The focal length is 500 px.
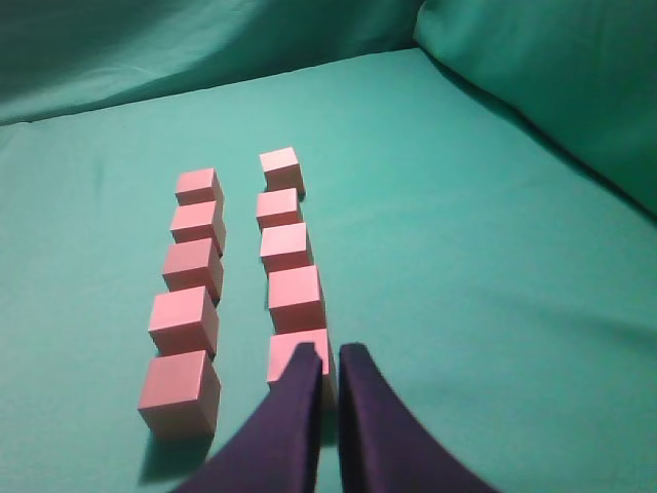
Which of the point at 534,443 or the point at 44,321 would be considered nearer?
the point at 534,443

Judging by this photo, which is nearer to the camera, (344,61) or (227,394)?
(227,394)

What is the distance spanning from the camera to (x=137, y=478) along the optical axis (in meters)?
0.238

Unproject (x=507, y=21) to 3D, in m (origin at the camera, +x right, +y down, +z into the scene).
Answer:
(0.151, -0.176, 0.433)

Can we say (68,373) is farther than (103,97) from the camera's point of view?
No

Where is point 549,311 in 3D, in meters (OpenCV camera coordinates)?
(0.121, 0.046, 0.280)

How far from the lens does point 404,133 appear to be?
47.0cm

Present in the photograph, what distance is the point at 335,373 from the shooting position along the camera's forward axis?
10.23 inches

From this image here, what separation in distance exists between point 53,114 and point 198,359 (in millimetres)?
564

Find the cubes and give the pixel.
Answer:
(193,261)

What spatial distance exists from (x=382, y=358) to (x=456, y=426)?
0.051m

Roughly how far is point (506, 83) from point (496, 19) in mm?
57

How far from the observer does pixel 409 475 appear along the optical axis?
0.069 metres

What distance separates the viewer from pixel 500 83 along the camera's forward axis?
46.4 cm

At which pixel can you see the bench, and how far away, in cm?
(462, 267), 31.6 cm

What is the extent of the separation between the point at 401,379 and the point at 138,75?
570mm

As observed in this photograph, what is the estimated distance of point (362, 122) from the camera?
0.499 metres

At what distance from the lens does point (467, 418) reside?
0.238 meters

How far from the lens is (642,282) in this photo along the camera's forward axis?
0.288 m
